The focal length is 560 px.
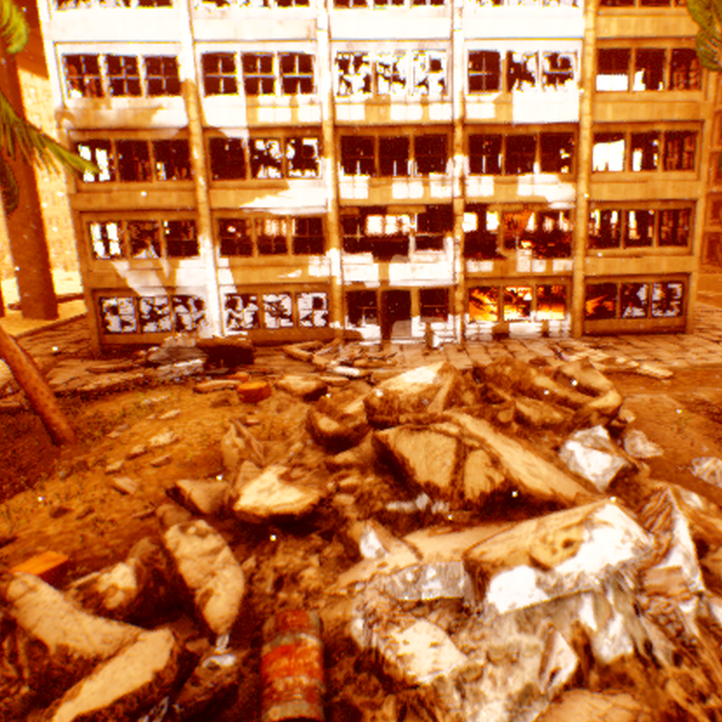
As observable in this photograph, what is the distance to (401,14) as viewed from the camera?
2041 cm

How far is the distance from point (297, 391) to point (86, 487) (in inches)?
218

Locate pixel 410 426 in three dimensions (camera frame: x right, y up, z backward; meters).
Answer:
(0.73, -0.89, -7.73)

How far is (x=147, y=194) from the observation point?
22514mm

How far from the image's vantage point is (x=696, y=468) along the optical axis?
1010 centimetres

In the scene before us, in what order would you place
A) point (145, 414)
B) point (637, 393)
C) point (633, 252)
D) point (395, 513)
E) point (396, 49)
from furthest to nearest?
point (633, 252), point (396, 49), point (637, 393), point (145, 414), point (395, 513)

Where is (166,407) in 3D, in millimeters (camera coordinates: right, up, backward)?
(-4765, -1126, -14587)

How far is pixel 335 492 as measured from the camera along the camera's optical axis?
788cm

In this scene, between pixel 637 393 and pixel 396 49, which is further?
pixel 396 49

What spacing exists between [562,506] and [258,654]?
4.47 meters

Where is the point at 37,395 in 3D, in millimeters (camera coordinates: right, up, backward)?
(-7287, -745, -13623)

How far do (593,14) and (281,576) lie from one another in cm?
2257

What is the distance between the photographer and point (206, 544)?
6228mm

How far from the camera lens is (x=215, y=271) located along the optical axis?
23064 mm

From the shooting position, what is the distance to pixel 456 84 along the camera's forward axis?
20628mm

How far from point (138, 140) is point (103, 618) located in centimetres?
2105

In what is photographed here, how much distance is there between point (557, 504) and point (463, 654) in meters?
3.25

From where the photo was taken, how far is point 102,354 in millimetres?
24299

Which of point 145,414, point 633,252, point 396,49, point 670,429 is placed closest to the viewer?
point 670,429

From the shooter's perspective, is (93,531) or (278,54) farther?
(278,54)

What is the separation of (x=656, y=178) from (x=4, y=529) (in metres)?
23.4

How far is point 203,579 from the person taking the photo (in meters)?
5.80

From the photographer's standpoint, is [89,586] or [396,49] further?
[396,49]
